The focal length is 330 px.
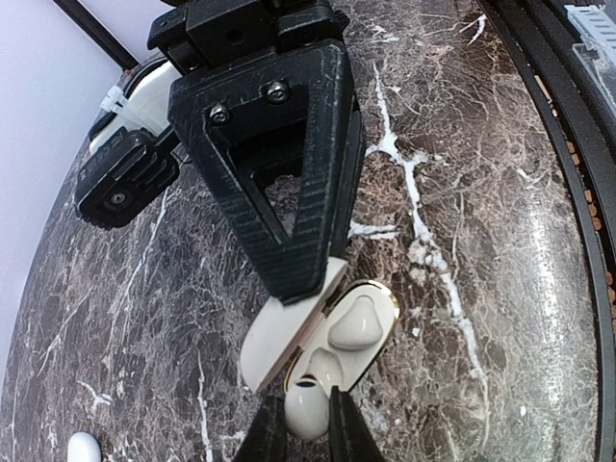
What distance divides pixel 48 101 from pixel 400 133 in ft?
2.258

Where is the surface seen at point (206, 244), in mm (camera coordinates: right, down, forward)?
(-74, 10, 255)

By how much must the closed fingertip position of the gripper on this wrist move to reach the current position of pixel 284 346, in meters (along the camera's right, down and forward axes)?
(-0.007, -0.020, 0.001)

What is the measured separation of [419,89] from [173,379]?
28.7 cm

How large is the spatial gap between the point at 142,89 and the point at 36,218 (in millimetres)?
555

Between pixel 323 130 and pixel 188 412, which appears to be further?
pixel 188 412

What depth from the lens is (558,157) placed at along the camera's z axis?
15.7 cm

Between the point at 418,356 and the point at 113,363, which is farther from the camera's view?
the point at 113,363

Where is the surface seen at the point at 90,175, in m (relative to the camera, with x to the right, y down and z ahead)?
(-0.097, -0.026, 0.131)

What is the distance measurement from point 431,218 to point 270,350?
0.130m

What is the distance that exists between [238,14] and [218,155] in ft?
0.154

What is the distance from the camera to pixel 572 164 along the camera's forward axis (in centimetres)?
15.1

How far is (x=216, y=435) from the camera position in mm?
180

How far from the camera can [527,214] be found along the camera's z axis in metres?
0.156

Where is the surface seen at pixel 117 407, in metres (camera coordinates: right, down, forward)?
(-0.155, 0.150, 0.225)

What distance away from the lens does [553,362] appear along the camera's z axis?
119mm

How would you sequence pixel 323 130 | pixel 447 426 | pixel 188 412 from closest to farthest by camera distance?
pixel 323 130 < pixel 447 426 < pixel 188 412

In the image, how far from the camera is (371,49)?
10.85 inches

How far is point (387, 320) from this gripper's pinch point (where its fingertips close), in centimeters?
3.8

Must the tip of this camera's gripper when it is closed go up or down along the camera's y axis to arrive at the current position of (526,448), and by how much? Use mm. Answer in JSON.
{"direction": "down", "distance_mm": 48}

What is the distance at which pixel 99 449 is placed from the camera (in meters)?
0.210

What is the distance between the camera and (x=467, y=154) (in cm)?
18.8

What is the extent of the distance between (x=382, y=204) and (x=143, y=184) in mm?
138

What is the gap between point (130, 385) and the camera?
22.9cm

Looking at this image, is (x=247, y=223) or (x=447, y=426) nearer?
(x=247, y=223)

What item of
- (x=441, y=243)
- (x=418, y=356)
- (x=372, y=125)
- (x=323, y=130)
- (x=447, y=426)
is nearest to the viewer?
(x=323, y=130)

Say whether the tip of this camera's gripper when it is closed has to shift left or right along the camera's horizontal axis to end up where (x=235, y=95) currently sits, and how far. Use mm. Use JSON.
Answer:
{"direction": "left", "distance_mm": 24}
